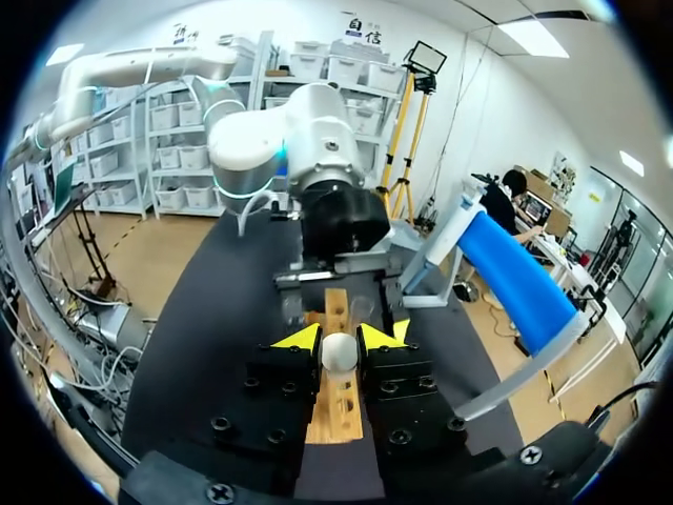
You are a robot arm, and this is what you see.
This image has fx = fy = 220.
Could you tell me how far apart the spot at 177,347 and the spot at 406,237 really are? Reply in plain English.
The real-world distance between the spot at 177,347 and the spot at 406,237 is approximately 0.677 m.
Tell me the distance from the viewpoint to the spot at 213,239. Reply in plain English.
The camera is separated from the spot at 213,239 by 0.554 m.
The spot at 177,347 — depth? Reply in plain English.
From where the picture was taken, the spot at 177,347 is about 0.284 m away.
